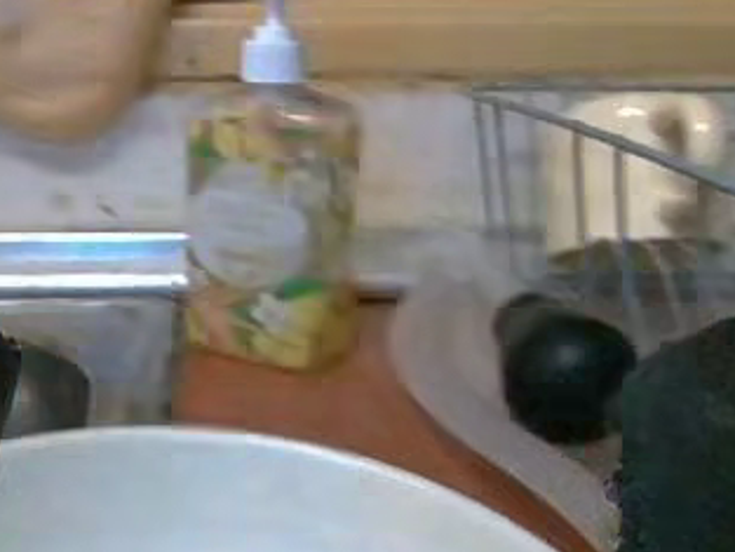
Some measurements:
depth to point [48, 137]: 50.8 cm
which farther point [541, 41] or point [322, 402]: point [541, 41]
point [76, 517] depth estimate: 20.5 cm
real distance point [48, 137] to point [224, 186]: 14.9 cm
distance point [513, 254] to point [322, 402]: 16.0 cm
